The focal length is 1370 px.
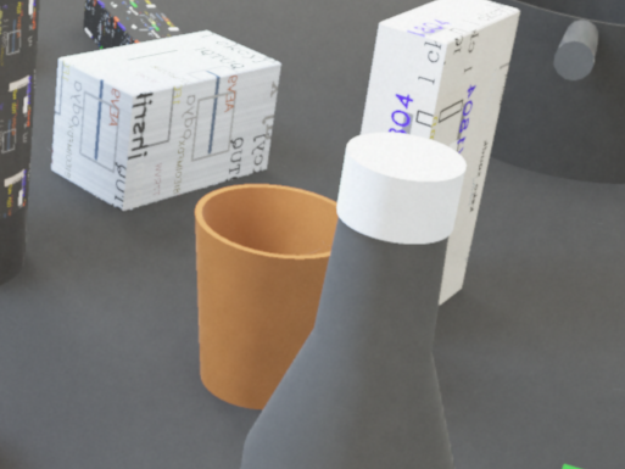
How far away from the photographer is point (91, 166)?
833 millimetres

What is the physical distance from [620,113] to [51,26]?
18.30 inches

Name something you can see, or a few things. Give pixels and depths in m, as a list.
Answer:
- cup (258,286): 0.614 m
- box (162,117): 0.817 m

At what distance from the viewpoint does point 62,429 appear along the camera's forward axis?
61.5 cm

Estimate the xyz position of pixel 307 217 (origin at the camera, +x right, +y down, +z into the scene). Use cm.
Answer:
(-0.2, -0.8, 67.3)

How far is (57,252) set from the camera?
76.5 centimetres

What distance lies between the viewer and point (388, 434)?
1.168 feet

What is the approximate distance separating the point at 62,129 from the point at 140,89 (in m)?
0.072

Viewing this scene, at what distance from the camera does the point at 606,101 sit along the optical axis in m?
0.944

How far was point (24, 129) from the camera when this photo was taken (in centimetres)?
69.9

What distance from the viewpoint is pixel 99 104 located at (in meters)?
0.814

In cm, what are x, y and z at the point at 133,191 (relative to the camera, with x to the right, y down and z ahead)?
(-10.8, -2.6, 82.4)

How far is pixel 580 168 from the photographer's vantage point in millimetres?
967
